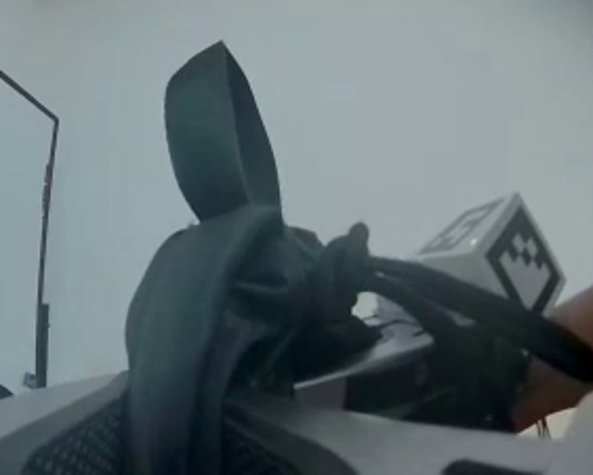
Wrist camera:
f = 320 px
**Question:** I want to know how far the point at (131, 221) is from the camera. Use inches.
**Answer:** 34.7 inches

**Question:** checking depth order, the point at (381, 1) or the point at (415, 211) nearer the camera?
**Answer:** the point at (415, 211)

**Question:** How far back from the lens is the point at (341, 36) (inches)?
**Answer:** 44.2 inches

